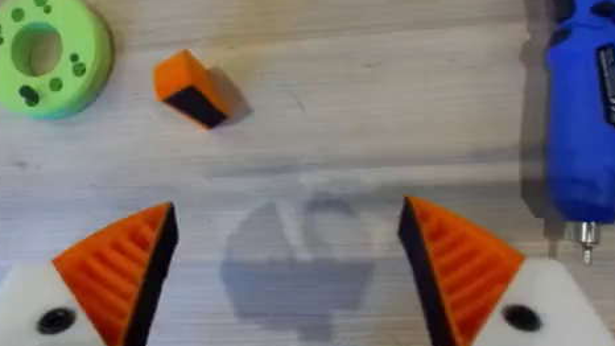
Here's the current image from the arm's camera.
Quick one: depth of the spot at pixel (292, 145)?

~12.6 in.

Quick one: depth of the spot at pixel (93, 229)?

~12.9 in.

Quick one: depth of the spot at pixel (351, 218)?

~12.4 in.

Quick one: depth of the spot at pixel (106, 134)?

~13.0 in.

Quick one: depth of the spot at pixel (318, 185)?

~12.5 in.

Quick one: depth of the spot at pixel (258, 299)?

~12.4 in.

